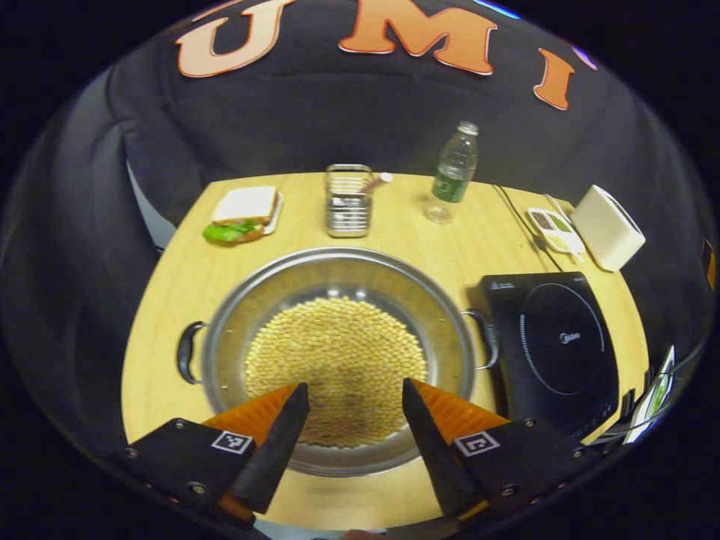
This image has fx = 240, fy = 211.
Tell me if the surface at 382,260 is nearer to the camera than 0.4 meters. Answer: yep
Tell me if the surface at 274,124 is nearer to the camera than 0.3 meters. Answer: nope
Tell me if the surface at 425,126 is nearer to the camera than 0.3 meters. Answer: nope
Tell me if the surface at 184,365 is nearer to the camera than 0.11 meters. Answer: nope
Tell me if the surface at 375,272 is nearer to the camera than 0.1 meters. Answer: nope
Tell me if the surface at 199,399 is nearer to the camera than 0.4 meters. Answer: yep
